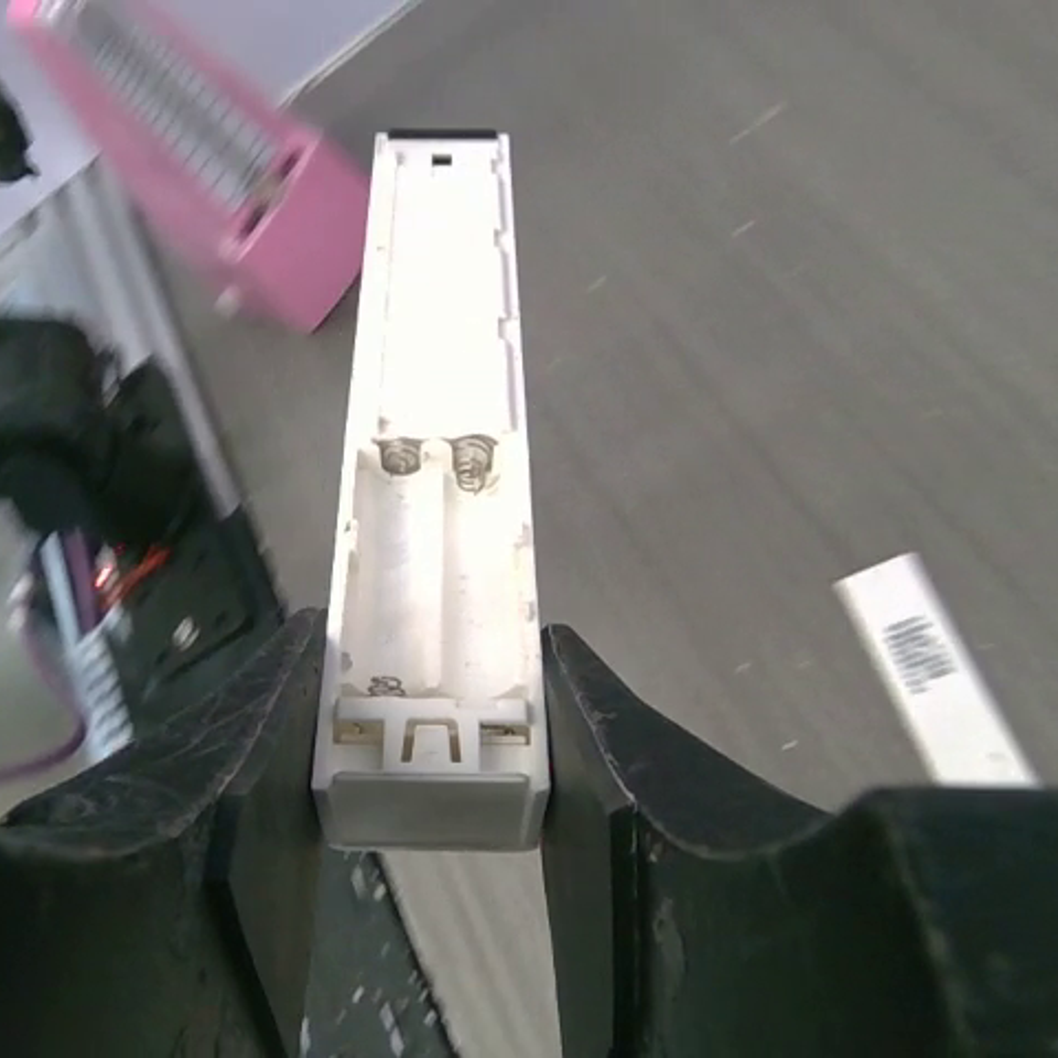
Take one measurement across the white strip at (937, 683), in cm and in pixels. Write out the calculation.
Actual size: about 3.0 cm
Edges: (898, 704), (972, 665)
Apparent size = sqrt((972 - 898)^2 + (704 - 665)^2) = 84 px
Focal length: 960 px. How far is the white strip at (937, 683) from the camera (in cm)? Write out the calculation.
Distance = focal length * actual size / apparent size = 960 * 3.0 / 84 = 34.3 cm
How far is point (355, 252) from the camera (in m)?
0.53
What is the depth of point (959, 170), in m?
0.41
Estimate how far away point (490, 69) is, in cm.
55.5
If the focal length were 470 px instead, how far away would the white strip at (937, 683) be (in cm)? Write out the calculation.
Distance = focal length * actual size / apparent size = 470 * 3.0 / 84 = 16.8 cm
